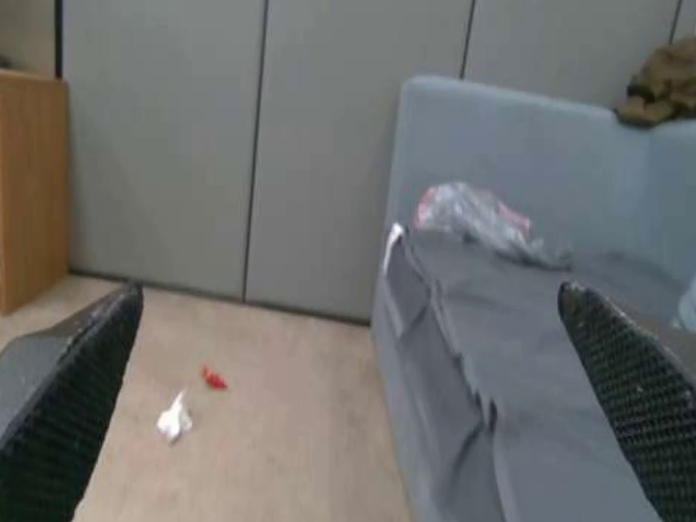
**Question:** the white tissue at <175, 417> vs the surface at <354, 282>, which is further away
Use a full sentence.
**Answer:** Measured from the camera, the farther of the white tissue at <175, 417> and the surface at <354, 282> is the surface at <354, 282>.

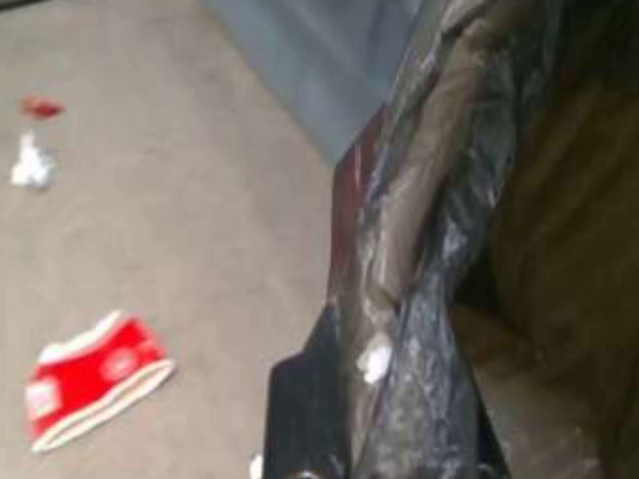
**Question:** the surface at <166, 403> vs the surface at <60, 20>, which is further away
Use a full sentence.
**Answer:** Measured from the camera, the farther of the surface at <166, 403> and the surface at <60, 20> is the surface at <60, 20>.

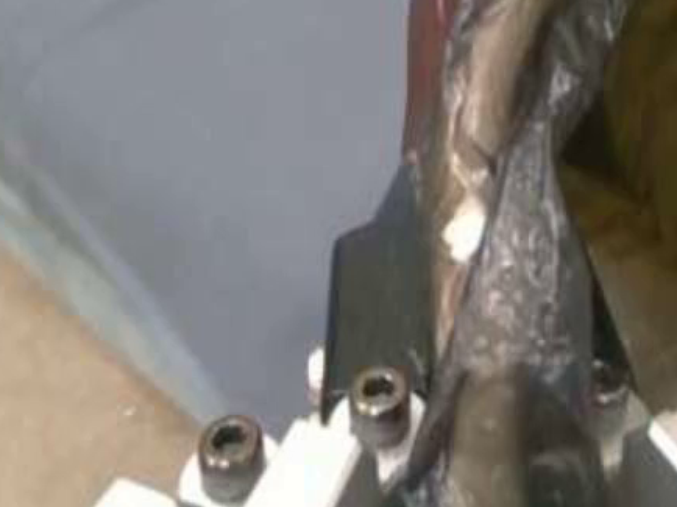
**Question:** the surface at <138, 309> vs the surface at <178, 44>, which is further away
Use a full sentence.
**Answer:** Measured from the camera, the farther of the surface at <138, 309> and the surface at <178, 44> is the surface at <178, 44>.

